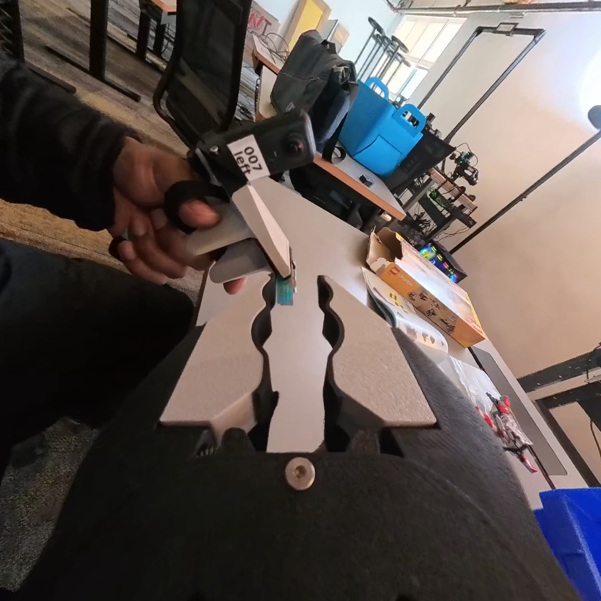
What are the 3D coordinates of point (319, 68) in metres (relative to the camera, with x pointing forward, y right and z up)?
(0.845, 0.062, 0.779)

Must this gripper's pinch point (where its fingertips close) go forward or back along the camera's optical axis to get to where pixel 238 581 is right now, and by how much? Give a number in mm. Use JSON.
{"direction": "back", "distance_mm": 115}

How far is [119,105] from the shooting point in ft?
6.02

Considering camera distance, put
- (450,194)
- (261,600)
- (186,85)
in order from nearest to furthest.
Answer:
(261,600) < (186,85) < (450,194)

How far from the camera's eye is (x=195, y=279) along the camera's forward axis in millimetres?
1151

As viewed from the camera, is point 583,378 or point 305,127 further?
point 583,378

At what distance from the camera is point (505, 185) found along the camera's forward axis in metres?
2.87

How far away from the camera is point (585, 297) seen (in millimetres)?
2060

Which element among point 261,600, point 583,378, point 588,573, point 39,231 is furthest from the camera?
point 583,378

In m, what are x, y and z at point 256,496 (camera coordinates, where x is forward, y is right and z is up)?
(0.047, -0.008, -0.037)

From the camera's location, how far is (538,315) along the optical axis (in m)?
2.28

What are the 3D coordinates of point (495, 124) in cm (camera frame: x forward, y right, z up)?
(319.7, 246.7, 223.2)

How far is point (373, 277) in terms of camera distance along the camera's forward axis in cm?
52.0

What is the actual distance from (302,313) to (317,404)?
0.380 ft

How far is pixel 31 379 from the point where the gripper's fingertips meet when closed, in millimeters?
302

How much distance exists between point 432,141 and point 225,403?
65.66 inches

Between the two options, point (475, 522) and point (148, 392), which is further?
point (148, 392)

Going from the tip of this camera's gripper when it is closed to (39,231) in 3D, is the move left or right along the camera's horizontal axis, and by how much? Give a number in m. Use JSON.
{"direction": "left", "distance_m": 0.978}

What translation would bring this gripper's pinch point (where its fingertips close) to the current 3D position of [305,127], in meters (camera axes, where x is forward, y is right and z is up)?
(0.073, 0.006, 0.140)

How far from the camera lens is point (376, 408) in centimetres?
6.7

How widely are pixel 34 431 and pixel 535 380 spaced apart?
197.3 cm

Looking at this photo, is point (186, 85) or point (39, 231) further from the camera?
point (186, 85)

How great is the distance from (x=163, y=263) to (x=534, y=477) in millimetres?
598

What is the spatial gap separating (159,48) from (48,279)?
3.86 meters

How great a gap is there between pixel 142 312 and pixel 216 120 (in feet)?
4.02

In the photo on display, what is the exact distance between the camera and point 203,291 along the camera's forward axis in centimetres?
26.4

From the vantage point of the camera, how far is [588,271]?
2091 millimetres
